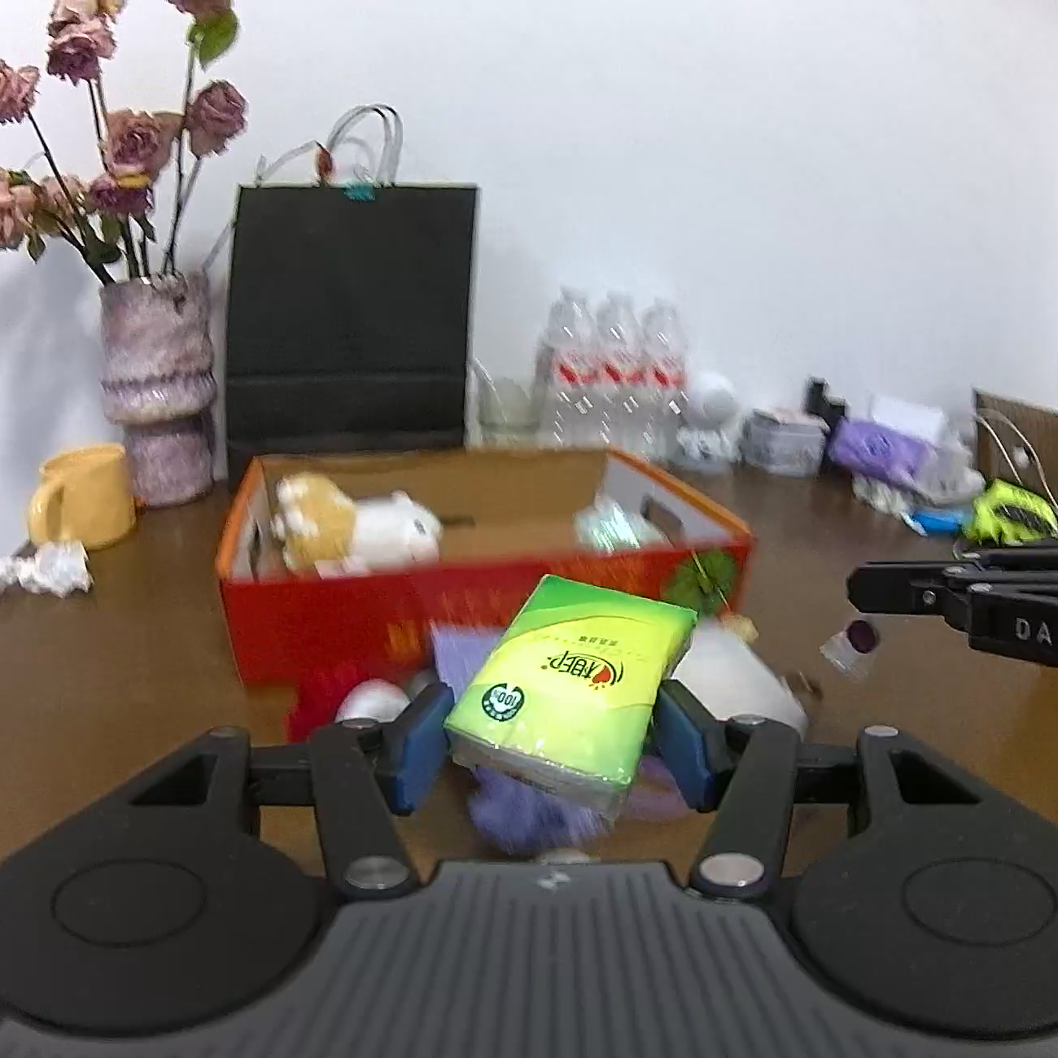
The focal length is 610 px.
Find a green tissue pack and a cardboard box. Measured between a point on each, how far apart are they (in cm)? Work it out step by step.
Green tissue pack: pixel (557, 710), depth: about 14.0 cm
Cardboard box: pixel (507, 509), depth: about 56.5 cm
Difference in the image plane: about 8.6 cm
Depth difference = 56.5 - 14.0 = 42.5 cm
Straight-line distance = sqrt(difference in the image plane^2 + depth difference^2) = sqrt(8.6^2 + 42.5^2) = 43.4 cm
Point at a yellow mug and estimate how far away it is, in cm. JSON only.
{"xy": [81, 501], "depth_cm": 42.4}
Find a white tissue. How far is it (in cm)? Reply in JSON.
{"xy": [59, 567], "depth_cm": 37.3}
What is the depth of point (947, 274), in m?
0.909
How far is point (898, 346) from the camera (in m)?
0.932
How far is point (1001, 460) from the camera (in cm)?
89.2
